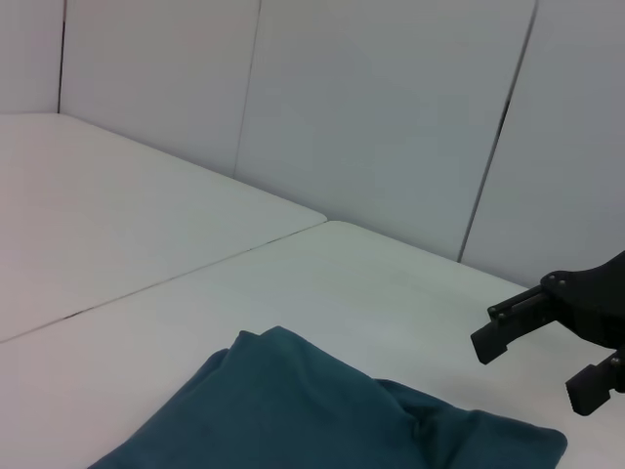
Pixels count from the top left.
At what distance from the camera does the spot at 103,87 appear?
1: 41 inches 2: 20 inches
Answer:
1: 41 inches
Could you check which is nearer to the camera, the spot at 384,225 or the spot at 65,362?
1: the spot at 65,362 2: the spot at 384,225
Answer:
1: the spot at 65,362
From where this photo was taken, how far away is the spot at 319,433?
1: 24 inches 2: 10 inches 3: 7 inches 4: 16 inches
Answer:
4: 16 inches
